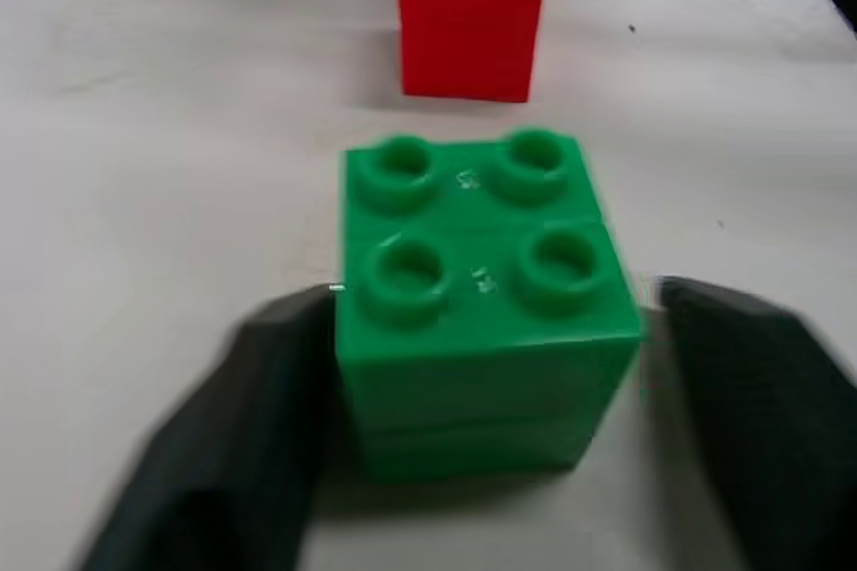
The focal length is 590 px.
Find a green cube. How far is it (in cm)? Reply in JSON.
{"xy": [489, 322], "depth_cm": 6.6}
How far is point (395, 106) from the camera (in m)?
0.138
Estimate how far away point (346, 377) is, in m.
0.066
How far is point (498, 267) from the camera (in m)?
0.070
